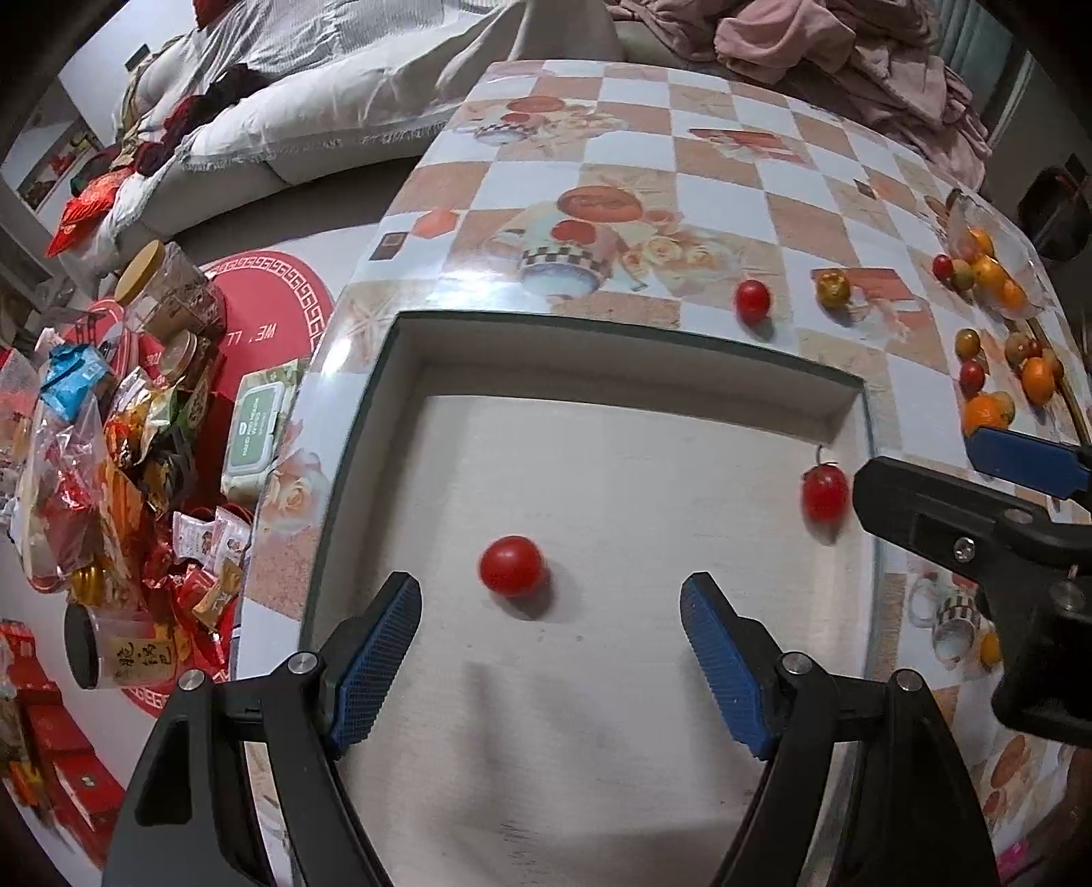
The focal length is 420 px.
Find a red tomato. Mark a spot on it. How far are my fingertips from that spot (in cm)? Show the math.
Where the fingertips would meet: pixel (549, 575), depth: about 13.1 cm
Red tomato: pixel (510, 568), depth: about 14.2 cm
Forward = object depth - fingertip depth = 14.2 - 13.1 = 1.1 cm
Right of the fingertips: about -1.4 cm
Down from the fingertips: about 0.0 cm
Distance = sqrt(forward^2 + right^2 + down^2) = sqrt(1.1^2 + (-1.4)^2 + 0.0^2) = 1.8 cm
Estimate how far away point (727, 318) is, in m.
0.195
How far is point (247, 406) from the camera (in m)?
0.356
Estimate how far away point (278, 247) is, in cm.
100.1
